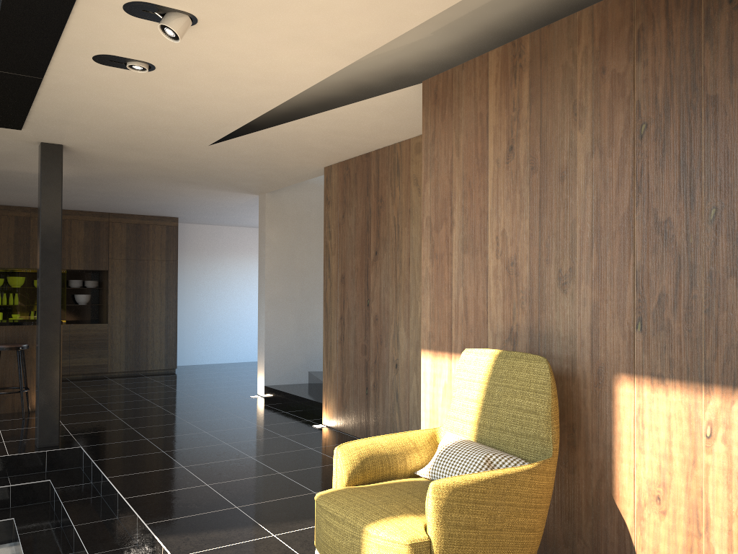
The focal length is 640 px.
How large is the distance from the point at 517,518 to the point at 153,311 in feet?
31.0

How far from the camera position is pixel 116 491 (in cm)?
443

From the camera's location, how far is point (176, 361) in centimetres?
1115

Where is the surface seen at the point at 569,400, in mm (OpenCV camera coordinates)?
(944, 540, 3004)

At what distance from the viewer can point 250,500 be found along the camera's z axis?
4.22 meters

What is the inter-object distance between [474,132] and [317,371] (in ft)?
18.4

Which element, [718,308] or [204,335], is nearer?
[718,308]

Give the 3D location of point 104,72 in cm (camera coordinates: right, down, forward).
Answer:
(-160, -129, 386)

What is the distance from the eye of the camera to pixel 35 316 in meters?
10.3

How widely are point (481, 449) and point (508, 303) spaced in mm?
831

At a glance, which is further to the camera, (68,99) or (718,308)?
(68,99)

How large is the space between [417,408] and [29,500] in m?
3.25

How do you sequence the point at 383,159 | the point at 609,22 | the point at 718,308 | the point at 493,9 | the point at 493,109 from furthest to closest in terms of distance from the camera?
the point at 383,159
the point at 493,9
the point at 493,109
the point at 609,22
the point at 718,308

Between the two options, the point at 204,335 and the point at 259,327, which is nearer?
the point at 259,327

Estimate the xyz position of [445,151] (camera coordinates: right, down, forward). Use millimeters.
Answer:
(451, -798, 3789)

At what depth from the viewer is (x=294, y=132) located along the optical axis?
526cm

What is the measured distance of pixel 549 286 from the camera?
3.11 m

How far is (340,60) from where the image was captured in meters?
3.63

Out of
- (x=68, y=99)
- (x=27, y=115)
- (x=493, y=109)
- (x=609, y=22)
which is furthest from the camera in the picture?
(x=27, y=115)

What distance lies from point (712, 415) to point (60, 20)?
133 inches

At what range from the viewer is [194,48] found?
347 cm

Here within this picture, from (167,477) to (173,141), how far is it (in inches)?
112

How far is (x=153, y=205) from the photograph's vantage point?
9.65 metres
